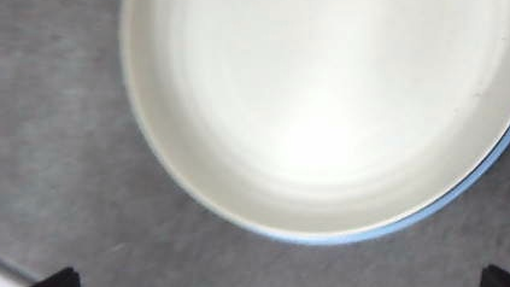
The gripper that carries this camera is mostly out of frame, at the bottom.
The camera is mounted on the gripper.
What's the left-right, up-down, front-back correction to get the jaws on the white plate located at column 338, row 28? 2.8 centimetres right, 3.3 centimetres up and 17.0 centimetres forward in the gripper frame.
